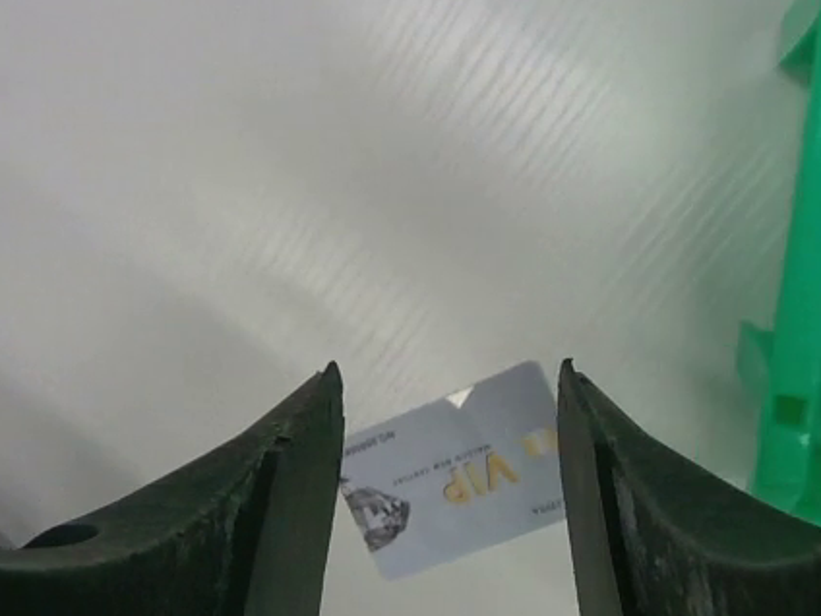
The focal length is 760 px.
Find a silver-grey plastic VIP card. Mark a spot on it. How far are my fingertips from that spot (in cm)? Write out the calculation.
Where the fingertips would meet: at (448, 389), depth ≈ 14.9 cm
Silver-grey plastic VIP card: at (456, 477), depth ≈ 26.3 cm
Forward = object depth - fingertip depth = 26.3 - 14.9 = 11.4 cm
Right of the fingertips ≈ -0.2 cm
Down from the fingertips ≈ 4.5 cm
Total distance = √(forward² + right² + down²) = √(11.4² + (-0.2)² + 4.5²) = 12.3 cm
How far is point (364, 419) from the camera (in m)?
0.268
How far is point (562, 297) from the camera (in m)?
0.248
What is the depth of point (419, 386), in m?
0.262
